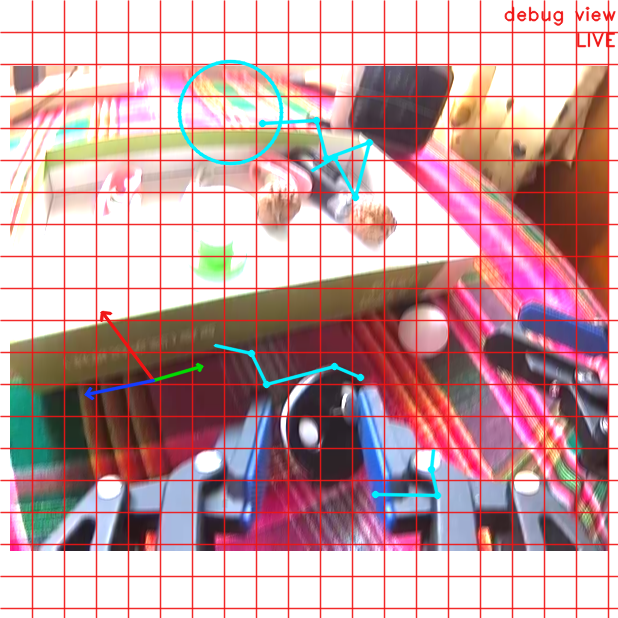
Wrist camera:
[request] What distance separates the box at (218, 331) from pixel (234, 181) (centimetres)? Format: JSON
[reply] {"estimate_cm": 13.6}
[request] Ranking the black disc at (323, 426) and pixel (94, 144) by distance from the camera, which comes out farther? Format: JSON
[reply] {"estimate": "pixel (94, 144)"}
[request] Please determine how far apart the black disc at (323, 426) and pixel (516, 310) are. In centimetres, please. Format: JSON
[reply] {"estimate_cm": 19.7}
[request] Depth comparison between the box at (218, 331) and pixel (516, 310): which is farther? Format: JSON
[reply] {"estimate": "pixel (516, 310)"}
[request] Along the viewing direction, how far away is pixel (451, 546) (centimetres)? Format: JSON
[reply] {"estimate_cm": 4.8}
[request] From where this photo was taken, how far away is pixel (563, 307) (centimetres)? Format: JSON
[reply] {"estimate_cm": 25.8}
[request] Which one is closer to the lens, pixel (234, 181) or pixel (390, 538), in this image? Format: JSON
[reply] {"estimate": "pixel (390, 538)"}
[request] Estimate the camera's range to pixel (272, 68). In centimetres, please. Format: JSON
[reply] {"estimate_cm": 50.6}
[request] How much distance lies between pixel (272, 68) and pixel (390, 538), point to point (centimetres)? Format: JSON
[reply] {"estimate_cm": 68.0}
